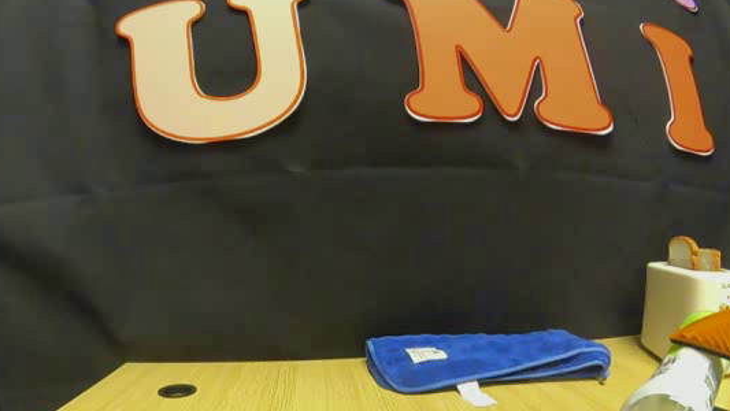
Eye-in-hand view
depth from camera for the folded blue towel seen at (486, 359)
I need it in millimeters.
The folded blue towel seen at (486, 359) has a depth from the camera of 570 mm.
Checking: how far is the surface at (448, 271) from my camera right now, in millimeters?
The camera is separated from the surface at (448, 271) by 647 mm.
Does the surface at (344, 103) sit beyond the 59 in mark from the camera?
nope
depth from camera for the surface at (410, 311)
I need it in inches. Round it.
The estimated depth of the surface at (410, 311) from the camera is 26 in.
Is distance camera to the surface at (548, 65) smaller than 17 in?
nope
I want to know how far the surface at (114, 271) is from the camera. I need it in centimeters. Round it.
Along the camera's viewing axis, the surface at (114, 271) is 59 cm out.
